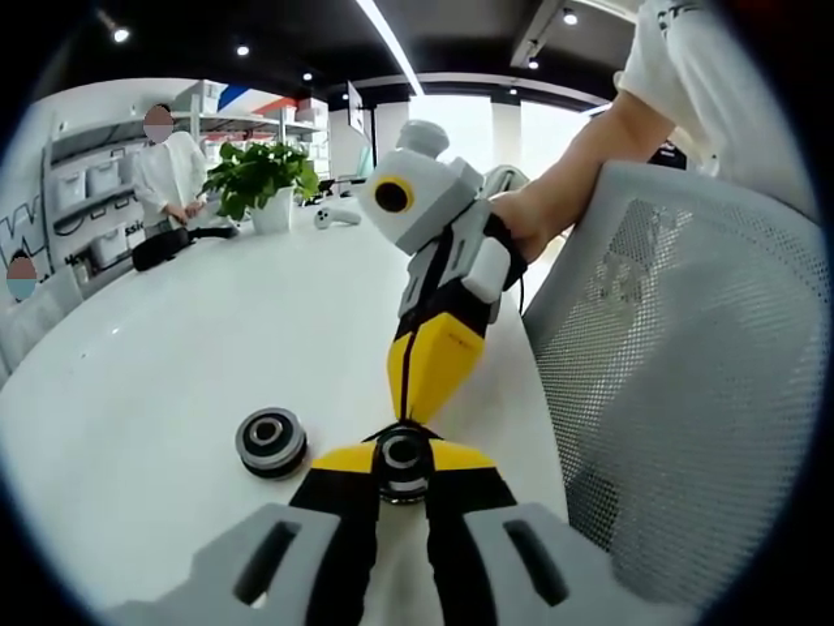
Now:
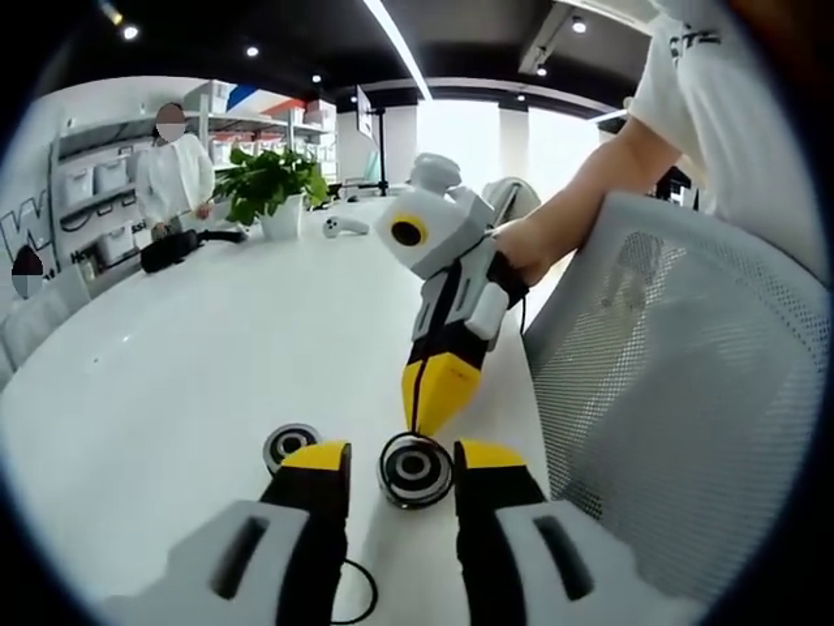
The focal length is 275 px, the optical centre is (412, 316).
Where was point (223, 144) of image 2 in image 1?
[215, 143]
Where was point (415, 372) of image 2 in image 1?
[403, 347]
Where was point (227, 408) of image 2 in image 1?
[207, 397]
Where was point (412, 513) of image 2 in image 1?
[402, 508]
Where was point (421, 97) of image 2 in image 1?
[413, 92]
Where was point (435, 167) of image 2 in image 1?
[423, 130]
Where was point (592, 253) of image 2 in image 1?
[591, 225]
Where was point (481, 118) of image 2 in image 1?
[473, 112]
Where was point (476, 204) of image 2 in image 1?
[467, 169]
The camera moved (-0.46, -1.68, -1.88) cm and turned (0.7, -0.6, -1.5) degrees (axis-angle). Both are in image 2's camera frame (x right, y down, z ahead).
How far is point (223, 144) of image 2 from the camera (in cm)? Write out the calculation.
In image 1: (215, 143)
Lens distortion: too large to triangulate
Estimated depth ~ 177.2 cm
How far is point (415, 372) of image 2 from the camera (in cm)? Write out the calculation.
In image 1: (403, 347)
Lens distortion: small
With the camera's turn undone = (403, 347) rotated by (-0.7, 0.6, 1.5) degrees = (405, 350)
Disparity in y = 350 - 372 = -22 px
Pixels from centre = 350 - 316 = 34 px
Depth = (focal length * move down - pixels from centre * move ahead) / disparity = (275 * (-1.68) - 34 * (-1.88)) / (-22) = (-462 - (-63.92)) / (-22) = -398.08 / (-22) = 18.1 cm
